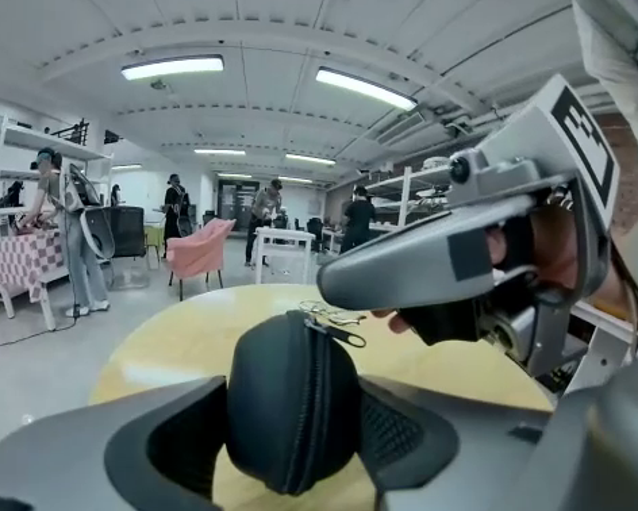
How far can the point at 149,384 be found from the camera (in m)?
0.128

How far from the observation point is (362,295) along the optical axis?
0.093 m

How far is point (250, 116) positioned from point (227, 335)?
4.059 meters

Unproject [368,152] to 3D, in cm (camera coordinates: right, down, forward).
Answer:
(124.0, -252.8, 482.2)

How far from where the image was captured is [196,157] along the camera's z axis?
454.2 cm

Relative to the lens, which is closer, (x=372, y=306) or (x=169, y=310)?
(x=372, y=306)

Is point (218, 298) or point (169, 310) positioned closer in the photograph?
point (169, 310)

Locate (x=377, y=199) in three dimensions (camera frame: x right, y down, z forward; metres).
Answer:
(1.177, -1.121, 4.057)

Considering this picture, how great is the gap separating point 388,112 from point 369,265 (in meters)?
3.930

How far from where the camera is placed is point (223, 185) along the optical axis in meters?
5.009

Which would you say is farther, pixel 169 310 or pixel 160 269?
pixel 160 269

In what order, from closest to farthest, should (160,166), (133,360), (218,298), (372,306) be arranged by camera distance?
(372,306)
(133,360)
(218,298)
(160,166)

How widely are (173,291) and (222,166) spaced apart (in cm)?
404.3

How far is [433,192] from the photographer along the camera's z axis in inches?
106.08

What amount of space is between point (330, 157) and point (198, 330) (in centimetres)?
572.0

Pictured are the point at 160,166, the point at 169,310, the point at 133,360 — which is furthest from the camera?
the point at 160,166

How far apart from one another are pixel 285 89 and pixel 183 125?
2446mm

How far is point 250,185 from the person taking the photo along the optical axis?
5158 mm

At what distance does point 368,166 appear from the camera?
17.645 ft

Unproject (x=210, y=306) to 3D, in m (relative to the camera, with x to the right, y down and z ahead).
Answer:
(-0.188, 0.087, 0.314)

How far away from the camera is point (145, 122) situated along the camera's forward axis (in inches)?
114.02

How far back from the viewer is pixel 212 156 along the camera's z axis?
465.1 centimetres

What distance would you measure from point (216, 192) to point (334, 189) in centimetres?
323.1
